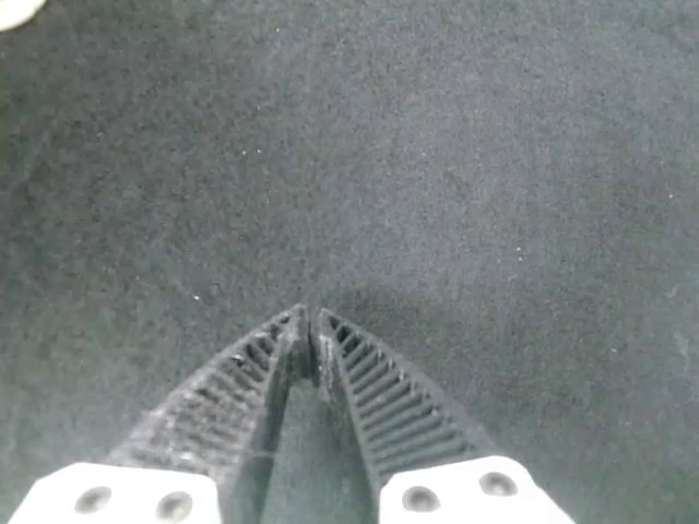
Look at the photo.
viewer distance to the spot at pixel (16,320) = 0.127 m
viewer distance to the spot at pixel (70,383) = 0.127 m
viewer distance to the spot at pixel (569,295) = 0.146 m
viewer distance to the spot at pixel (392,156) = 0.146 m
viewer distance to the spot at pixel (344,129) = 0.146 m
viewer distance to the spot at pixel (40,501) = 0.070 m
